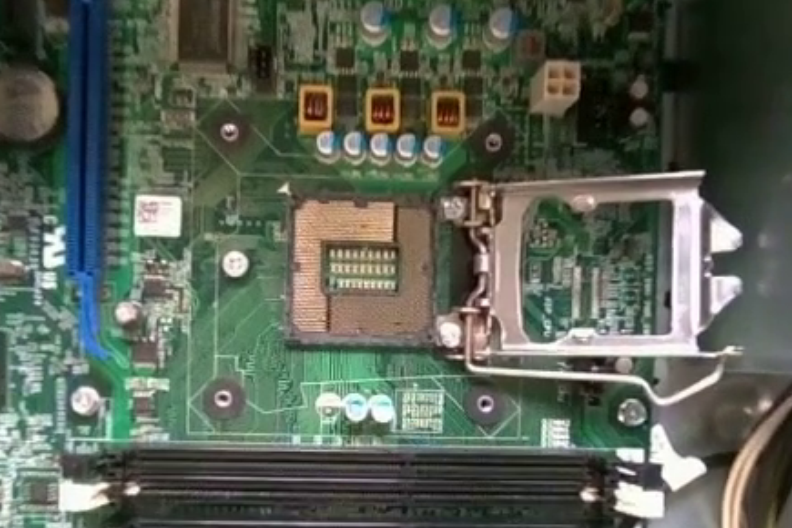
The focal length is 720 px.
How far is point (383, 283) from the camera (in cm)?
20.6
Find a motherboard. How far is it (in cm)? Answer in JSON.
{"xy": [137, 246], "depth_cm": 20.4}
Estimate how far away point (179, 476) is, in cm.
20.0
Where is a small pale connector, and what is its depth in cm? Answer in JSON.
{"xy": [558, 81], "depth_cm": 19.4}
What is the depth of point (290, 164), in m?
0.205
